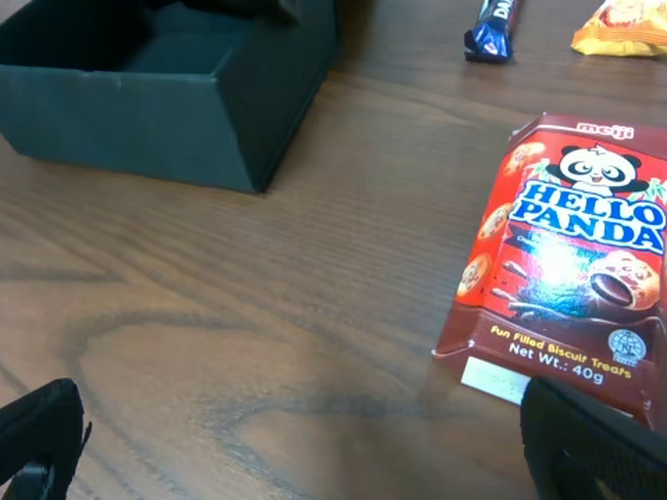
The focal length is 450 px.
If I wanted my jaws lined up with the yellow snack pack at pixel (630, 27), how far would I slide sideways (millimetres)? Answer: 216 mm to the right.
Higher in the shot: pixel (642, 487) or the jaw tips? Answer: The jaw tips.
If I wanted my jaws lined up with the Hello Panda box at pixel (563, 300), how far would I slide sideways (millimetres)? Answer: 101 mm to the right.
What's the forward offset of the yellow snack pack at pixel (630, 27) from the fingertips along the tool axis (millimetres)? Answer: 252 mm.
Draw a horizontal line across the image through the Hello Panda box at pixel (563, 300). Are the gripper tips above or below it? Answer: Below.
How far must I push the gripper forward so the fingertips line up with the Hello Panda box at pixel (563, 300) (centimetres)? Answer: 7.4 cm.
